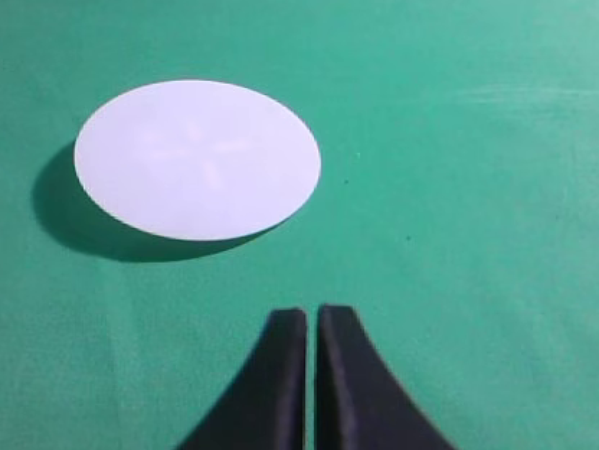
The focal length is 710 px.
Q1. Is the spot at (546, 332) in excess of 20 centimeters from the lens? Yes or no?
A1. yes

Q2. depth of the spot at (540, 296)
Answer in a sentence.
A2. The z-distance from the camera to the spot at (540, 296) is 28.8 centimeters.

Q3. What's the camera depth reading for the spot at (200, 82)? Answer in a sentence.
A3. Seen from the camera, the spot at (200, 82) lies at a depth of 38.4 centimeters.

Q4. How far is the spot at (550, 289) from me, looking through this camera? Answer in a sentence.
A4. The image puts the spot at (550, 289) at a depth of 29.1 centimeters.

Q5. What is the distance between the spot at (546, 332) and the spot at (241, 326), measured point to point? Answer in a sentence.
A5. distance from the spot at (546, 332) to the spot at (241, 326) is roughly 11.7 centimeters

Q6. The spot at (475, 390) and the spot at (231, 204): distance? Answer in a sentence.
A6. A straight line from the spot at (475, 390) to the spot at (231, 204) would be 13.3 centimeters long.

